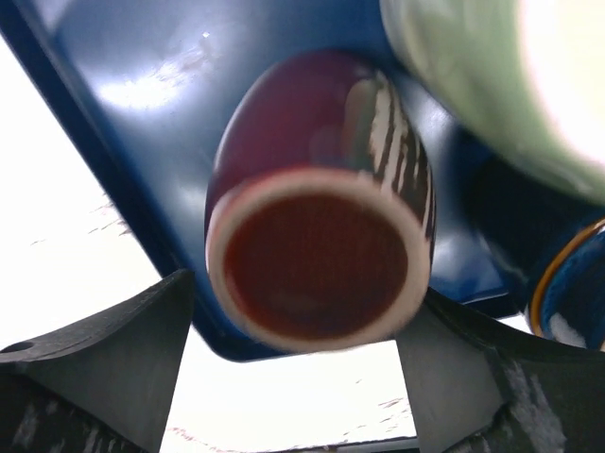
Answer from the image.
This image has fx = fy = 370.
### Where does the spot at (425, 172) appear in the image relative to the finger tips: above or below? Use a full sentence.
In the image, the spot at (425, 172) is above the finger tips.

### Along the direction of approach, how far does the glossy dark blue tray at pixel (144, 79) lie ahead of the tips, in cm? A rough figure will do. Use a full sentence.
The forward distance from the fingertips along the gripper's axis to the glossy dark blue tray at pixel (144, 79) is 5 centimetres.

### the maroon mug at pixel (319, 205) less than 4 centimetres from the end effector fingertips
No.

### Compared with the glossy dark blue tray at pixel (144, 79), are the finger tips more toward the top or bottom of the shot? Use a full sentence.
The finger tips are nearer the bottom of the shot than the glossy dark blue tray at pixel (144, 79).

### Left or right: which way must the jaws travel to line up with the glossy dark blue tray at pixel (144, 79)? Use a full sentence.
With respect to the fingers, the glossy dark blue tray at pixel (144, 79) is located on the left.

